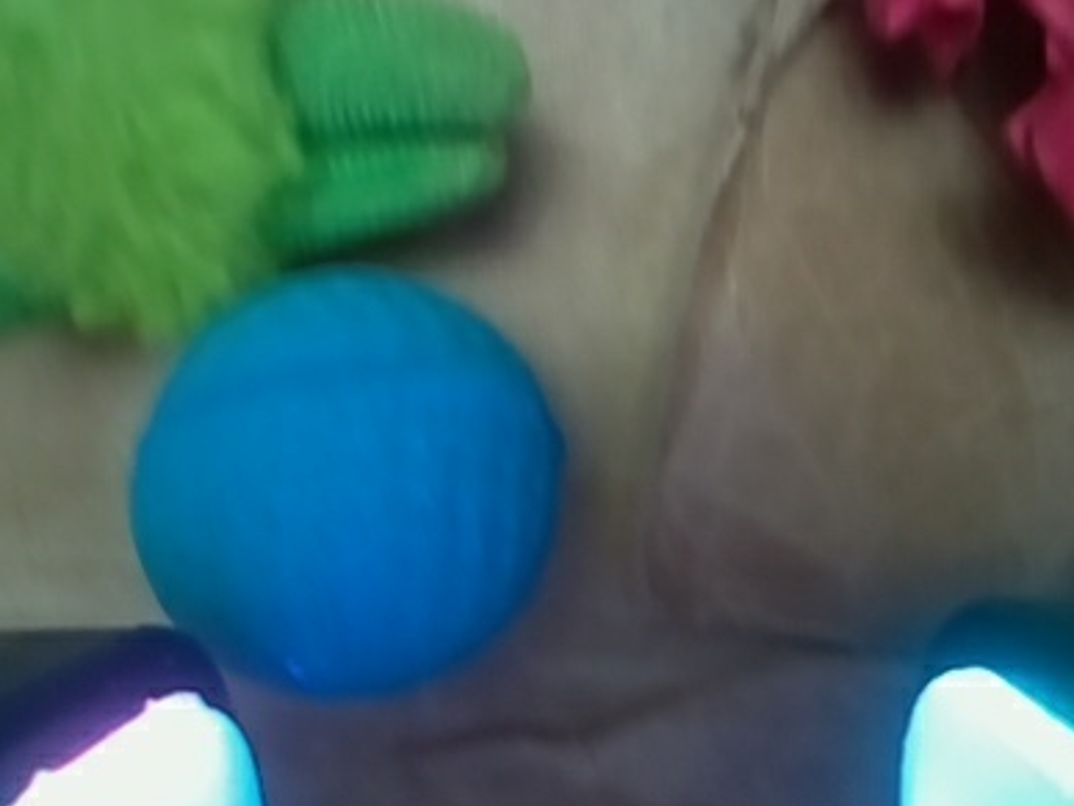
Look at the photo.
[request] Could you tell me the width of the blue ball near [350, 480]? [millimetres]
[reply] 38 millimeters
